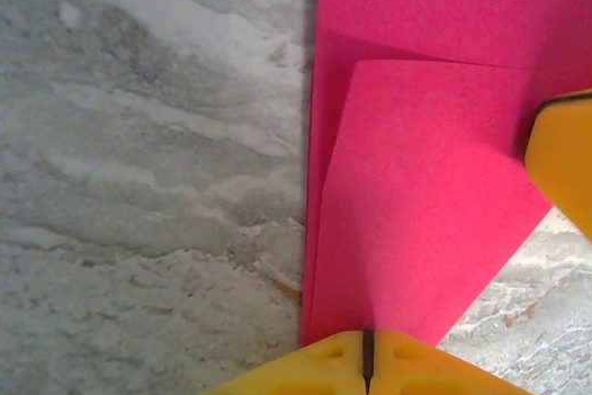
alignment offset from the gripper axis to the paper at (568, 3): 1.6in to the right; 2.7in up
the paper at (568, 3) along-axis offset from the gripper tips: 1.2in
